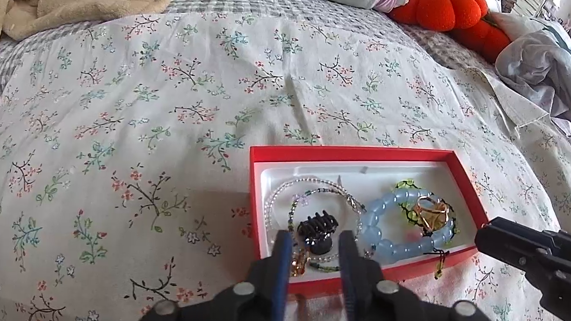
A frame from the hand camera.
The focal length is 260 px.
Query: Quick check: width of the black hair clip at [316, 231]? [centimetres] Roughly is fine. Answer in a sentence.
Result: In reality, the black hair clip at [316, 231] is 2 cm wide.
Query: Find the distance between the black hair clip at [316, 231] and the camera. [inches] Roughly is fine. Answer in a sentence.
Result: Measured from the camera, the black hair clip at [316, 231] is 6 in away.
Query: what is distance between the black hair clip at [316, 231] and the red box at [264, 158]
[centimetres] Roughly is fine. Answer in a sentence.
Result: The direct distance between the black hair clip at [316, 231] and the red box at [264, 158] works out to 6 cm.
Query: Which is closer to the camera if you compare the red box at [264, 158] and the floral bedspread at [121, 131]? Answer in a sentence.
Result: Of the red box at [264, 158] and the floral bedspread at [121, 131], the camera is closer to the red box.
